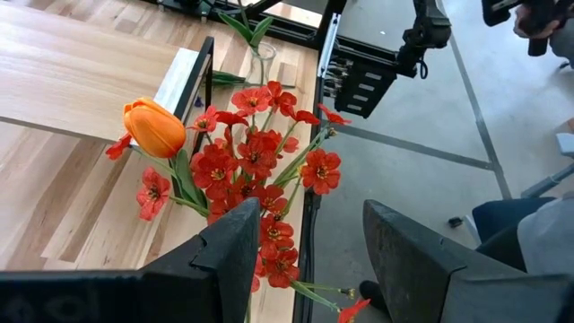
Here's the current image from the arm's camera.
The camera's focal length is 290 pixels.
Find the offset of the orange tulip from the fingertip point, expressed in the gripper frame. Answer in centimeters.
left 9.8 cm, then up 1.1 cm, then forward 9.1 cm

